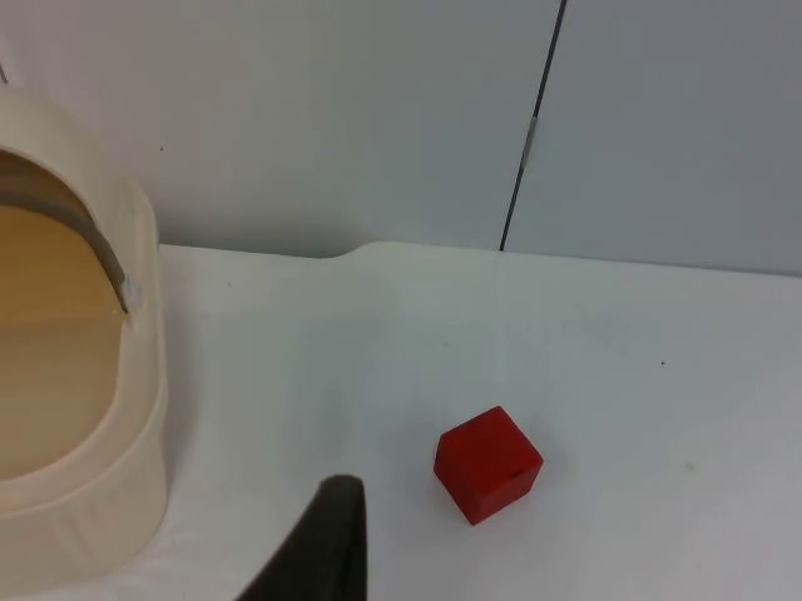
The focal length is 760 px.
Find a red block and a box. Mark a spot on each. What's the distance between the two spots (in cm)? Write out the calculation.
Red block: pixel (489, 465), depth ≈ 49.9 cm
Box: pixel (75, 415), depth ≈ 55.2 cm
Gap in the image plane ≈ 29.2 cm
Depth gap = 55.2 - 49.9 = 5.3 cm
Distance = √(gap in the image plane² + depth gap²) = √(29.2² + 5.3²) = 29.7 cm
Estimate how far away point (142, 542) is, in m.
0.493
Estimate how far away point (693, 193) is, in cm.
63.6
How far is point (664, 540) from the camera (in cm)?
52.8
